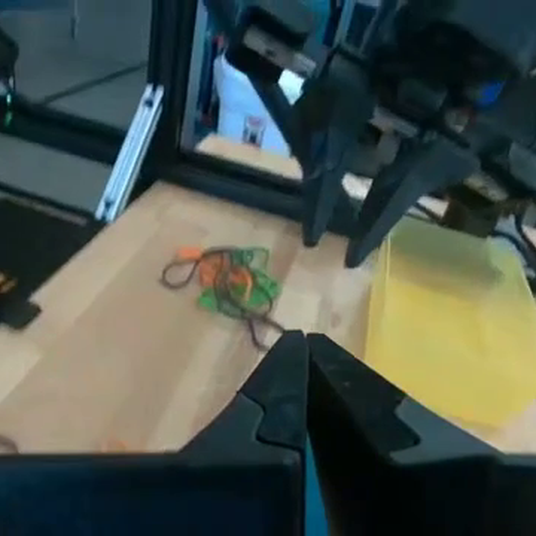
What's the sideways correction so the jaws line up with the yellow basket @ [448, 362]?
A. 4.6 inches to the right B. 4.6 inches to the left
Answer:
A
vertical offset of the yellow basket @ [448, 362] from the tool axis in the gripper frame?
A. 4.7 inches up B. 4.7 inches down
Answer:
B
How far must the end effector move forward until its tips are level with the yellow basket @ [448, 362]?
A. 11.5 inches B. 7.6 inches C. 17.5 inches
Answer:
B
